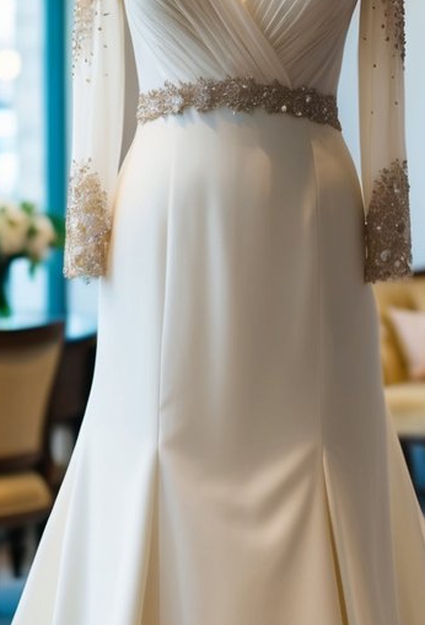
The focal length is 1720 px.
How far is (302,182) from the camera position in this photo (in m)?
2.80

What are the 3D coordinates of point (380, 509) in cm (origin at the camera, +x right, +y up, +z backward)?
(28, -33, -287)

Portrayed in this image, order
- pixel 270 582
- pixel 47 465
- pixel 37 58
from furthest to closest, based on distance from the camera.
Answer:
pixel 37 58
pixel 47 465
pixel 270 582

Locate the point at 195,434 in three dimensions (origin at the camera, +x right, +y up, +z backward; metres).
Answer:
(-0.03, -0.20, -2.78)

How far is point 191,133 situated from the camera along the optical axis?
9.19ft

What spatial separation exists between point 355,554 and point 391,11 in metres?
0.93

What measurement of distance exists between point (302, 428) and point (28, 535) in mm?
3628

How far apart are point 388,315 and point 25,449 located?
2.61 meters

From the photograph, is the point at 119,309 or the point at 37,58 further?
the point at 37,58

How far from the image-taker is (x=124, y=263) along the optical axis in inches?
113

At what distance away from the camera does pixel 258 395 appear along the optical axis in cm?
279

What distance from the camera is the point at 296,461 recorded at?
2780 mm

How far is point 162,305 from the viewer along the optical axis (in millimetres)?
2803

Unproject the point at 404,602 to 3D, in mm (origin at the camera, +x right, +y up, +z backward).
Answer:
(329, -495, -2944)

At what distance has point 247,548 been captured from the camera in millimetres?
2751

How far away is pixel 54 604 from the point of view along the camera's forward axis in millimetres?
2898

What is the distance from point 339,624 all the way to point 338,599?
0.14 ft

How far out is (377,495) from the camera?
2.87 meters

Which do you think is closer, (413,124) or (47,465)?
(47,465)

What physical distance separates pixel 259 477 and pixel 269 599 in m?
0.19

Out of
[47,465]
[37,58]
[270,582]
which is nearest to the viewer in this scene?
[270,582]

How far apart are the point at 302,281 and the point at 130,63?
162 inches
